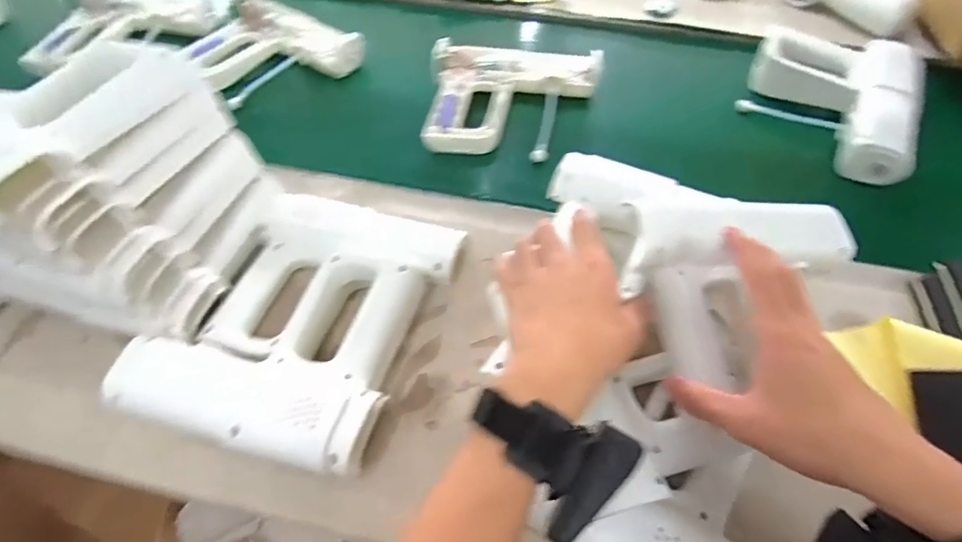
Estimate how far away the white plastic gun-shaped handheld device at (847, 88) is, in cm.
63.3
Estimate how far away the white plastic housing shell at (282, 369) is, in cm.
44.5
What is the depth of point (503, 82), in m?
0.62
